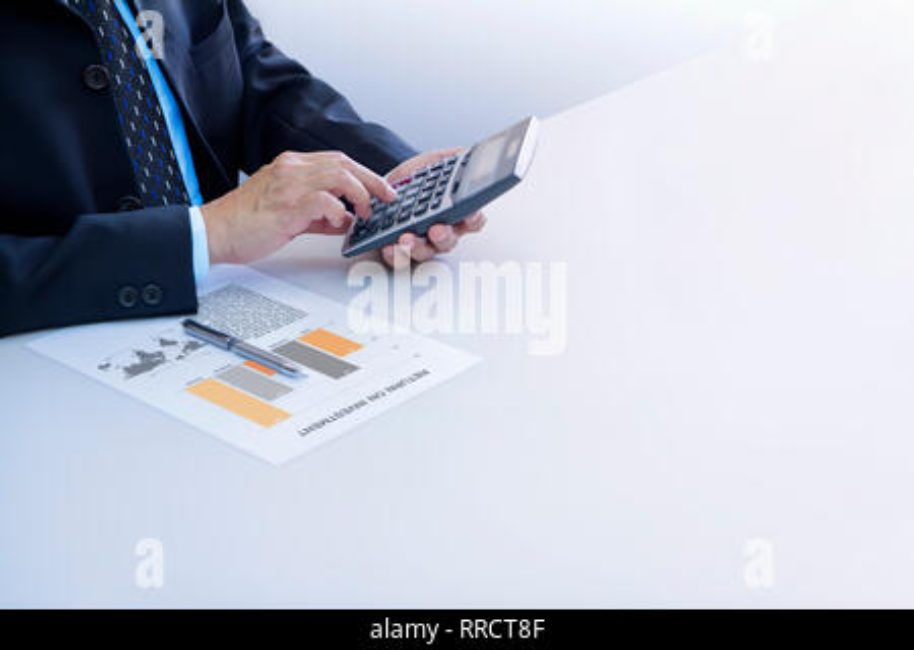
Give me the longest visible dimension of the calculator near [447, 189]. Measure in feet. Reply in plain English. It comes to about 0.6 ft.
